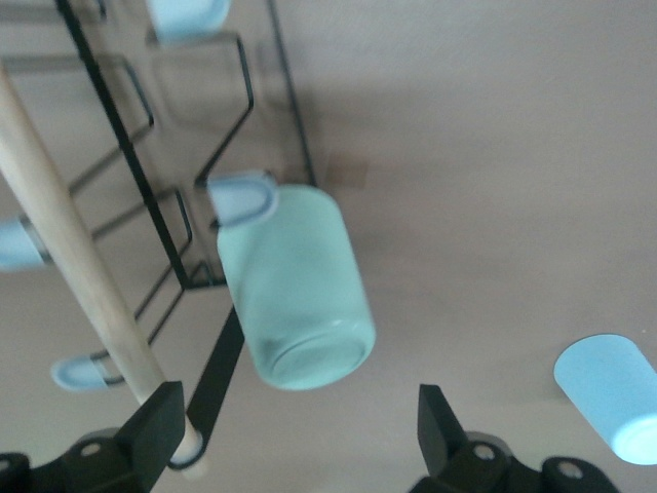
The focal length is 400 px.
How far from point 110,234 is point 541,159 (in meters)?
0.34

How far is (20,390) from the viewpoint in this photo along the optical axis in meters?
0.41

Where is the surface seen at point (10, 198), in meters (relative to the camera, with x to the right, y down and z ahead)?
(-0.257, -0.040, 0.315)

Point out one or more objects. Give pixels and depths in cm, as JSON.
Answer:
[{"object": "pale mint-green plastic cup", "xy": [298, 287], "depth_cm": 20.3}]

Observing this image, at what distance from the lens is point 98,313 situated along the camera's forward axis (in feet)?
0.50

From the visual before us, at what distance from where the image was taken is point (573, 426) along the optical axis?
41.0 cm

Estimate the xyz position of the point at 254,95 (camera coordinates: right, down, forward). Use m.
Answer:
(-0.053, -0.106, 0.274)

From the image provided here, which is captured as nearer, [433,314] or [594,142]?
[594,142]

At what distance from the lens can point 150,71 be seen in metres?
0.27

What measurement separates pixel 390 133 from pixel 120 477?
0.25 meters

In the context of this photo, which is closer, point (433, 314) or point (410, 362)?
point (433, 314)

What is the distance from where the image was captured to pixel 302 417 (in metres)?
0.42

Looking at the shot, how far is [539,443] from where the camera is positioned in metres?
0.42

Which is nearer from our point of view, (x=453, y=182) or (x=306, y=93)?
(x=306, y=93)

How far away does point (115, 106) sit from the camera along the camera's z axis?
279 millimetres

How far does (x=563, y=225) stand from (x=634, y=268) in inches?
3.07

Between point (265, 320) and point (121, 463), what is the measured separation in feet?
0.33

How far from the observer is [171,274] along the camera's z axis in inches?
13.37
